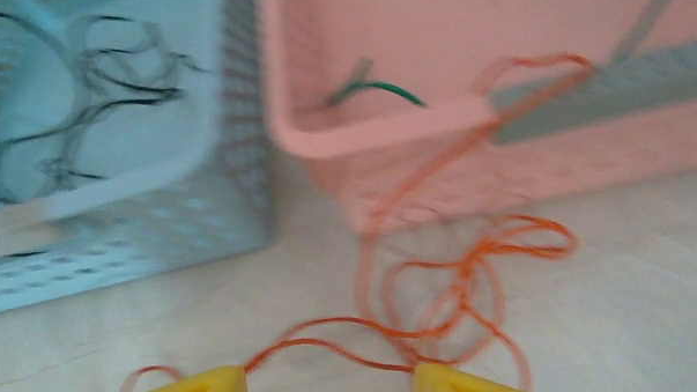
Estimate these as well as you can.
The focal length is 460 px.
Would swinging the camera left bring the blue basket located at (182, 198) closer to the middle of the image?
yes
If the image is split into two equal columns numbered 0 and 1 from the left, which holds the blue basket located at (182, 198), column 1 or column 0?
column 0
